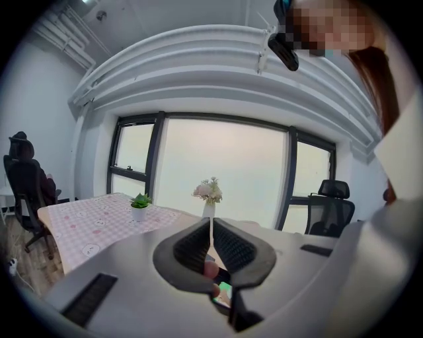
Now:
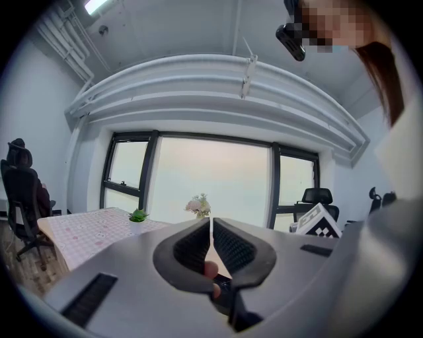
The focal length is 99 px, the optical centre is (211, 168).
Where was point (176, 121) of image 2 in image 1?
[183, 100]
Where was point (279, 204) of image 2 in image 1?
[293, 194]
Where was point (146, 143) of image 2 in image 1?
[152, 126]
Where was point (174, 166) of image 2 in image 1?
[182, 149]
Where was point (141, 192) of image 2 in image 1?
[147, 177]
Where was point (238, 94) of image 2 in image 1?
[253, 69]
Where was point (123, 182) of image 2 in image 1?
[129, 167]
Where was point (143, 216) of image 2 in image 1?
[146, 202]
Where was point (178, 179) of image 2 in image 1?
[185, 163]
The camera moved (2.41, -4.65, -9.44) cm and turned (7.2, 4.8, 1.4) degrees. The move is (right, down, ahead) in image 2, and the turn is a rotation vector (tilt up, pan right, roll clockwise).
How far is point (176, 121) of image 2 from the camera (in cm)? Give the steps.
Same point in image 1: (183, 100)
Lens distortion: too large to triangulate
Depth by eye ~ 104.0 cm
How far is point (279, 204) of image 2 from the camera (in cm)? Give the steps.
Same point in image 1: (293, 194)
Lens distortion: too large to triangulate
Depth by eye ~ 114.6 cm
